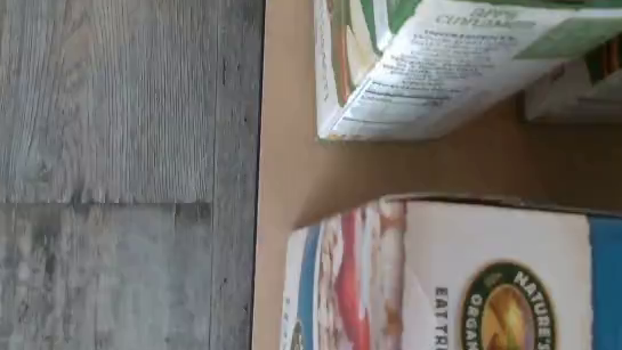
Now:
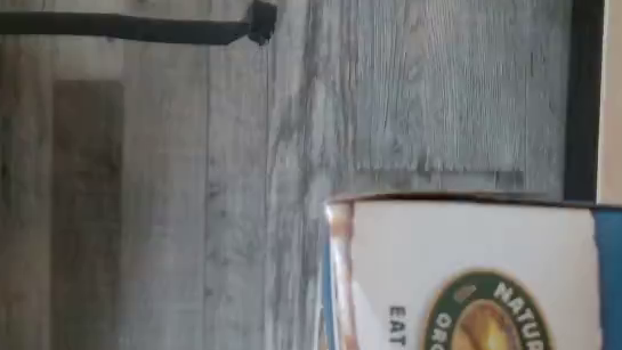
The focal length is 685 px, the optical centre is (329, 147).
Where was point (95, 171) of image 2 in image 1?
out of view
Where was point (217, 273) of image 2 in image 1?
out of view
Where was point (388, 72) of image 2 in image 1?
[40, 78]
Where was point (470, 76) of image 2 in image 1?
[147, 85]
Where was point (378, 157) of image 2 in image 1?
[18, 187]
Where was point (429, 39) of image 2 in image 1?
[96, 39]
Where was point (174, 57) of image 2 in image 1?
out of view
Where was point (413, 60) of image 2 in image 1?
[74, 64]
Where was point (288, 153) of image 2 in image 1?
out of view
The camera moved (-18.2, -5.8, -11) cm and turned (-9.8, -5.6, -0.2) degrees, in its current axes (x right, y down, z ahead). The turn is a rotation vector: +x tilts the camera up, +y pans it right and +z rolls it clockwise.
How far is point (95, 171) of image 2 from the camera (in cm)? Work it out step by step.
Match in image 1: out of view, so can't triangulate
Depth ~ 54.2 cm
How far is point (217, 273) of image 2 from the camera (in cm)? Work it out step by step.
Match in image 1: out of view, so can't triangulate
Depth ~ 53.9 cm
